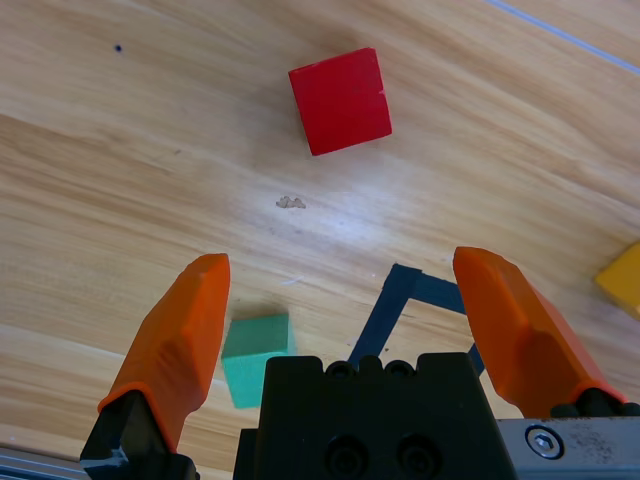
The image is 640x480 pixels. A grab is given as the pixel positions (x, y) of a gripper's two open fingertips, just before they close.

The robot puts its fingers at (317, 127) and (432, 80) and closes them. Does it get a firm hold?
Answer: No

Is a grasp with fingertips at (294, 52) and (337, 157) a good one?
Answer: Yes

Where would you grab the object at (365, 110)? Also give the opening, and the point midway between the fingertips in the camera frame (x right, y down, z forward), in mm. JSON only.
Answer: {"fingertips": [[279, 117], [394, 83]], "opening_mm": 63, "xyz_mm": [9, -75, 207]}

